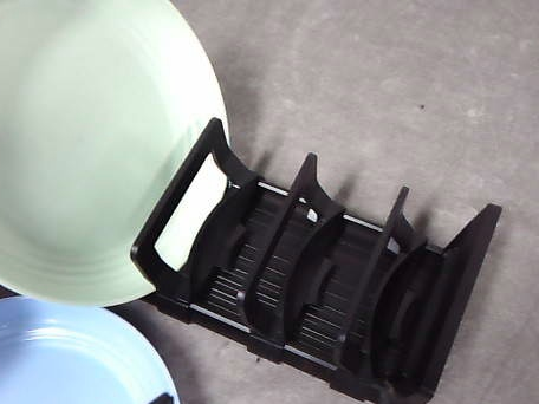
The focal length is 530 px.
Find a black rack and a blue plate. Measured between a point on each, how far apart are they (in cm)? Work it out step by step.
Black rack: at (320, 301), depth ~ 35.4 cm
Blue plate: at (13, 384), depth ~ 34.5 cm
Difference across the image ~ 20.6 cm
Depth difference = 35.4 - 34.5 = 0.9 cm
Total distance = sqrt(difference across the image**2 + depth difference**2) = sqrt(20.6**2 + 0.9**2) = 20.6 cm
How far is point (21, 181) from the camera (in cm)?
30.2
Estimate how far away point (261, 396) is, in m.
0.34
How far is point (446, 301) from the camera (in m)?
0.29
